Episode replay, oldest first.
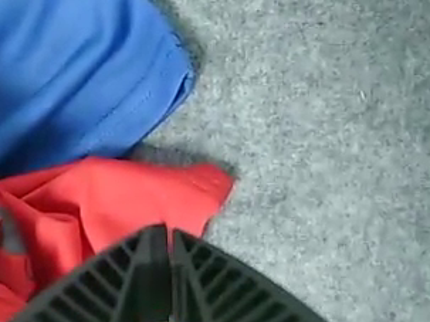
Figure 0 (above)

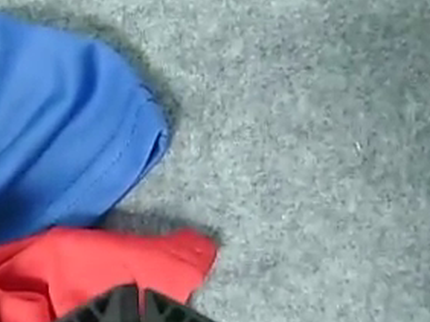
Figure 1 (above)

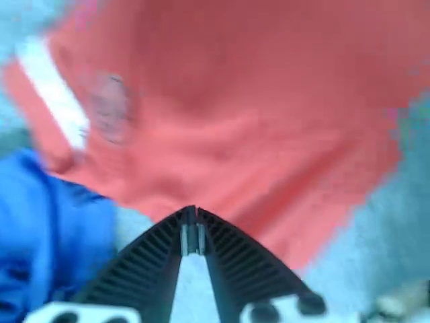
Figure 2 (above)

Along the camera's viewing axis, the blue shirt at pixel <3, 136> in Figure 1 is 257mm out.
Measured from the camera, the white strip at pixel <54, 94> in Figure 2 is 164mm away.
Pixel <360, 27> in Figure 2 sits 153mm from the camera.
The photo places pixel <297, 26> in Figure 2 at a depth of 153mm.
